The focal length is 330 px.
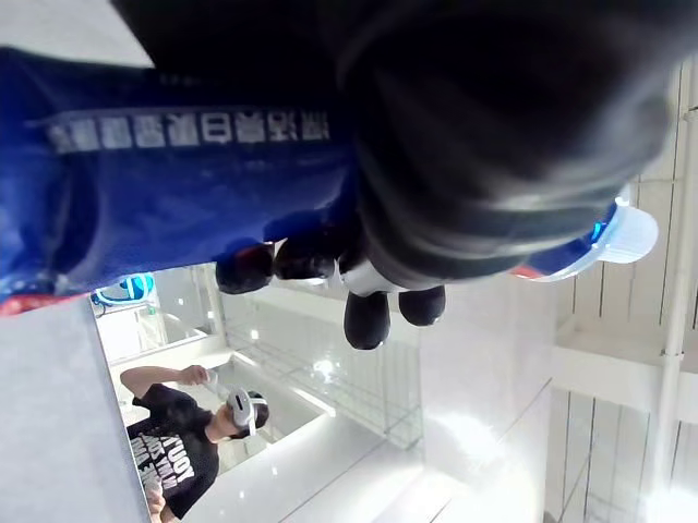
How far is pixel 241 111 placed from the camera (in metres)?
0.071

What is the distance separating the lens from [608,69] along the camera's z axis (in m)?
0.046

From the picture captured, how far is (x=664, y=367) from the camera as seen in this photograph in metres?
1.665

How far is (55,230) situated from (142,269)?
1.8 cm

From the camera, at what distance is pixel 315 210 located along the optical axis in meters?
0.090

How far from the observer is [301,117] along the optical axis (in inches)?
2.86

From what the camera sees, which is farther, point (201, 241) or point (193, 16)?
point (201, 241)

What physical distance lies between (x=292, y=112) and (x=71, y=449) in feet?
1.529

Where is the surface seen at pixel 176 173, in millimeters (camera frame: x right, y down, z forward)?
(-38, -21, 69)

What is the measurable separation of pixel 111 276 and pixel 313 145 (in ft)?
0.184

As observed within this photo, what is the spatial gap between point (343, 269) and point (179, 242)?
5.4 cm

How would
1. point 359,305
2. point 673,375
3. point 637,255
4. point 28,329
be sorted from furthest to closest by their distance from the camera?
point 673,375 > point 28,329 > point 637,255 > point 359,305

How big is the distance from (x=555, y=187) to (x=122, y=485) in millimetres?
533

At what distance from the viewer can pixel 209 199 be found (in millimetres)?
76

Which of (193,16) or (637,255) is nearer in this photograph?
(193,16)

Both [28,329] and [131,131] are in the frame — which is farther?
[28,329]

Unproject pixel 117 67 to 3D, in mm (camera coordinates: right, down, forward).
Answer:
(-45, -38, 61)

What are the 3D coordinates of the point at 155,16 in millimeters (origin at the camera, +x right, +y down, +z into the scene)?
(-38, -47, 60)

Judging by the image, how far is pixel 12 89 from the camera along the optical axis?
0.051 metres

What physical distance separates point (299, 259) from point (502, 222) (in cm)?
6.9

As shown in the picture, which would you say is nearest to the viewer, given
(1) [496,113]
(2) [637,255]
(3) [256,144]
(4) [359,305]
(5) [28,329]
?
(1) [496,113]

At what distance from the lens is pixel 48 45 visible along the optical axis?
29.8cm

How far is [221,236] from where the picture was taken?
0.086 meters
